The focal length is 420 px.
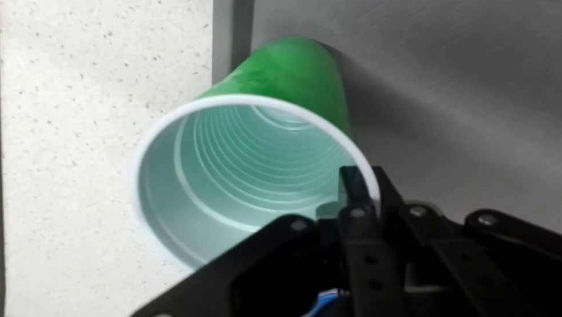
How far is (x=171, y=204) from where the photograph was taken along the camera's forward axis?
175mm

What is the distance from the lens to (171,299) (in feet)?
0.30

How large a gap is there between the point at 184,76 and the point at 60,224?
0.669 feet

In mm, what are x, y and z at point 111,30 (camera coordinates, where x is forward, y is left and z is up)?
(269, 108, 82)

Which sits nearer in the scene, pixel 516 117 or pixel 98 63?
pixel 516 117

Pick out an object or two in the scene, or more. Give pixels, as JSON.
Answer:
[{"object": "green cup", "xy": [295, 70]}]

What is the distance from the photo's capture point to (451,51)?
241 millimetres

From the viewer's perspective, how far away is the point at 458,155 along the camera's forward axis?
279mm

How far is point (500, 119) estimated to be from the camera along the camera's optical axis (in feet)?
0.85

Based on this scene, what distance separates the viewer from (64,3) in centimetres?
26.3

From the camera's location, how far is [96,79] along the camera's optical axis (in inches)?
11.44

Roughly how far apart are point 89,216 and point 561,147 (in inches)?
14.42

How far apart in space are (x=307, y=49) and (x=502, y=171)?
16.1cm

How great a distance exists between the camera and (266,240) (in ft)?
0.37

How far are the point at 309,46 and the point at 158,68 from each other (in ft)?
0.35

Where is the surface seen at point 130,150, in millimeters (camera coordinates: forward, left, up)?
(322, 115, 6)

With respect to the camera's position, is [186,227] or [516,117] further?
[516,117]

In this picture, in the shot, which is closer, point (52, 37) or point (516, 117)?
point (516, 117)
